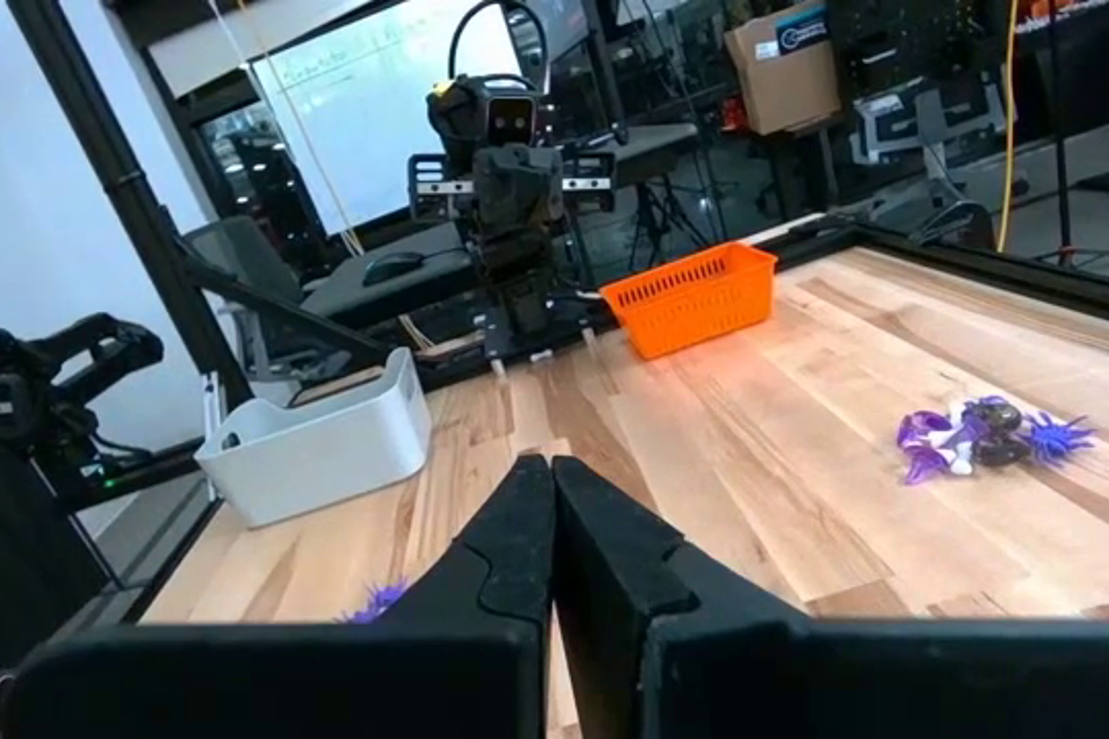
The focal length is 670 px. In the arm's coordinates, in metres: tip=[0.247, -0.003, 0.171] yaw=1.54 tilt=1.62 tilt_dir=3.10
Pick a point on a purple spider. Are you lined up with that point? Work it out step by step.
Purple spider: pixel (1052, 438)
Where the gripper would land, going straight down: below the picture
Gap right in the picture ≈ 0.238 m
Gap up in the picture ≈ 0.223 m
Picture right, in the arm's axes = (cos(yaw), sin(yaw)) = (cos(1.54), sin(1.54)) = (0.031, 1.000)
Picture up, in the arm's axes = (-sin(yaw), cos(yaw)) = (-1.000, 0.031)
Move = gap right · picture right + gap up · picture up = 0.238 · (0.031, 1.000) + 0.223 · (-1.000, 0.031) = (-0.216, 0.245) m
New position = tip + move = (0.247, -0.003) + (-0.216, 0.245) = (0.031, 0.242) m
Length of the move = √((-0.216)² + 0.245²) = 0.327 m
Lined up (within 0.02 m)? 0.327 ≥ 0.02, so no
